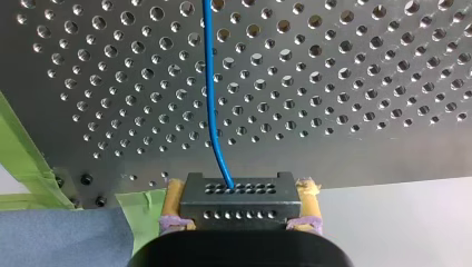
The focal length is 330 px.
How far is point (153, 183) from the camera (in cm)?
31.6
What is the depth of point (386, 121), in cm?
26.3
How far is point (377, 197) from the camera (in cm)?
32.6
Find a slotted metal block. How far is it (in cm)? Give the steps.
Position in the image: (256, 206)
Endpoints: (180, 202), (299, 200)
Apparent span = sqrt((299 - 180)^2 + (202 - 200)^2) = 119 px
True span ≈ 3.7 cm
Depth = focal length * true span / apparent span = 330 * 3.7 / 119 = 10.3 cm
